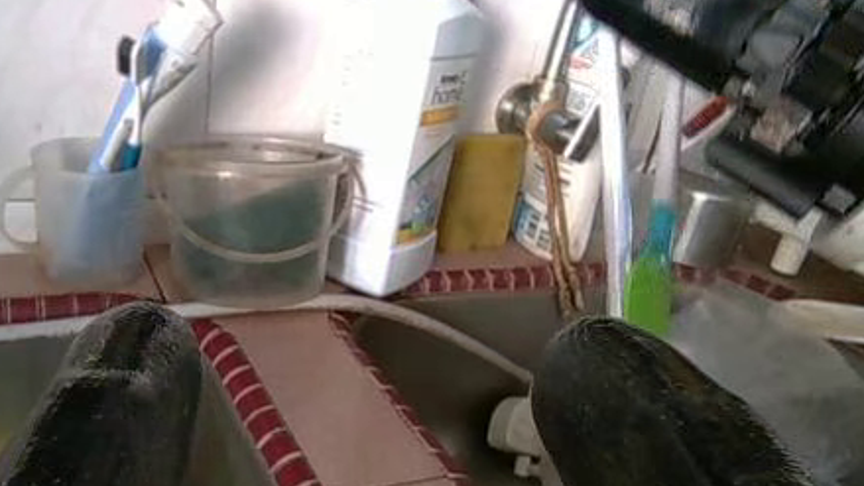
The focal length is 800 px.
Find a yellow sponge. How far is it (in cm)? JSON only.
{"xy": [487, 176], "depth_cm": 61.5}
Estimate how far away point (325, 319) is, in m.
0.51
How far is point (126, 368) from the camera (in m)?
0.08
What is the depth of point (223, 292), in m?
0.47
